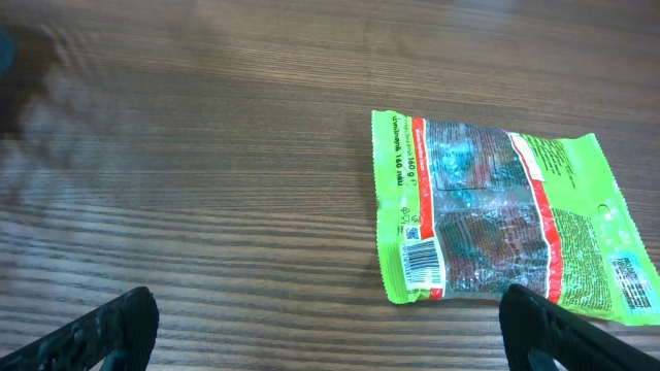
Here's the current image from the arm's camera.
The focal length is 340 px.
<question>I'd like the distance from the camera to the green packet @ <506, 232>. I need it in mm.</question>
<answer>It's about 205 millimeters away.</answer>
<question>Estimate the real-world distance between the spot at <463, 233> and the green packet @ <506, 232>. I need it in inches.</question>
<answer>That's roughly 1.1 inches.</answer>
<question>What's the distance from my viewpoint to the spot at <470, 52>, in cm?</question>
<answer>34.0 centimeters, roughly.</answer>
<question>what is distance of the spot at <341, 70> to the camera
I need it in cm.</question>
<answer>Close to 29.5 centimeters.</answer>
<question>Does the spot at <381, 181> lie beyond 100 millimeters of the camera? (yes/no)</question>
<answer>yes</answer>
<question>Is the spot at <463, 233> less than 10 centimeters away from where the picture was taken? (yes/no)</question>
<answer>no</answer>
